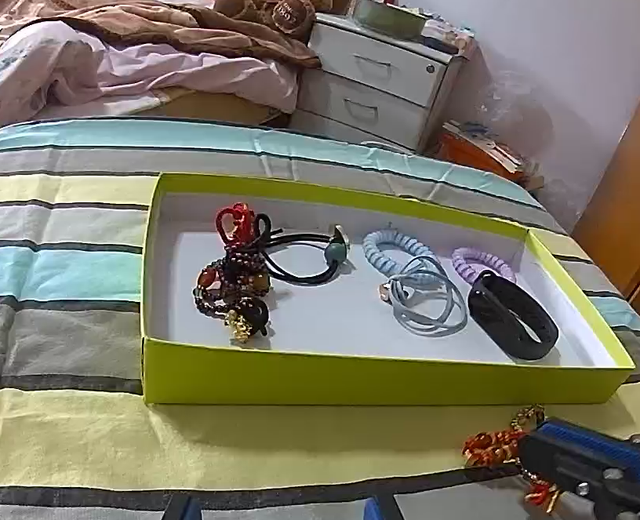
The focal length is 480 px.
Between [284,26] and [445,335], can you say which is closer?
[445,335]

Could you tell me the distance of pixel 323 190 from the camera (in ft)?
1.029

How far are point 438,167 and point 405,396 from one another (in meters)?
0.355

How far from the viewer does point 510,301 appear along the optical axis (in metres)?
0.306

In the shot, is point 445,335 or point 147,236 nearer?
point 147,236

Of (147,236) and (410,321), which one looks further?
(410,321)

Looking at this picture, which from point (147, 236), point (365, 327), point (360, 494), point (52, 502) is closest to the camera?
point (52, 502)

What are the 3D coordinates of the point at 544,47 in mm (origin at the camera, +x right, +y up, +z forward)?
(781, 797, 1464)

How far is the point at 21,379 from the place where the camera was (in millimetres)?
166

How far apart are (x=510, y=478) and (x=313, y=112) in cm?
133.5

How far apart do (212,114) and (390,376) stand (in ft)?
3.432

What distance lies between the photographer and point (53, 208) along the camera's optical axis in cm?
27.6

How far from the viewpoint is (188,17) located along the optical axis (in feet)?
4.101

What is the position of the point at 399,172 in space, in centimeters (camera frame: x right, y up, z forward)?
(7.7, 8.7, 46.3)

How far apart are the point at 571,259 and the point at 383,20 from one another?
104.5 centimetres

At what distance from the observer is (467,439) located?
0.208 m

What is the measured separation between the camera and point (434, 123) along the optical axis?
4.721 feet

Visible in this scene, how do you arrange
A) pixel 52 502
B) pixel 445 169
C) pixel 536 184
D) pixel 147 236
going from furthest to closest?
pixel 536 184, pixel 445 169, pixel 147 236, pixel 52 502

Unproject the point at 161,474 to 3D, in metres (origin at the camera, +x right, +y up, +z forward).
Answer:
(-0.057, -0.075, 0.153)

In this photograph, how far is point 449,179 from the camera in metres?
0.494

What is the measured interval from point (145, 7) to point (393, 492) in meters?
1.475

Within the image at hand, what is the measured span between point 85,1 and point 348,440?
6.168ft

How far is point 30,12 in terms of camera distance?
1.445 meters
